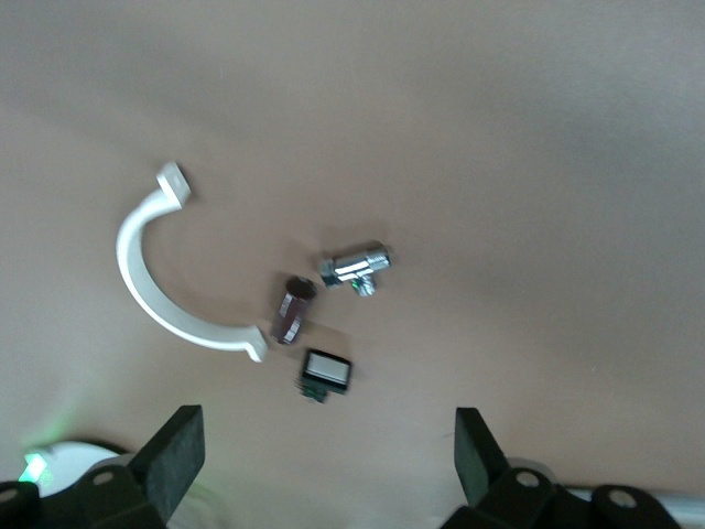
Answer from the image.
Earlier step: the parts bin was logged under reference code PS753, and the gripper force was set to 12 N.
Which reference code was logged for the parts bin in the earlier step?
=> The parts bin was logged under reference code PS753.
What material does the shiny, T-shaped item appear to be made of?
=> Chrome-like metal
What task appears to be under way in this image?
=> A gripper appears to be positioned over several small loose parts, possibly in order to pick one up.
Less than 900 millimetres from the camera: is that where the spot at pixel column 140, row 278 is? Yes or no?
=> yes
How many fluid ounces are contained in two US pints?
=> Two US pints contain 32 US fluid ounces.
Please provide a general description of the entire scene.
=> A plain greyish-beige surface holds a white curved piece, a shiny silver T-shaped fitting, a dark brown cylinder and a small black part with a pale grey face. Two black gripper fingers extend into view from the bottom edge. A rounded white object with a bright green glow is partly visible at the lower left.
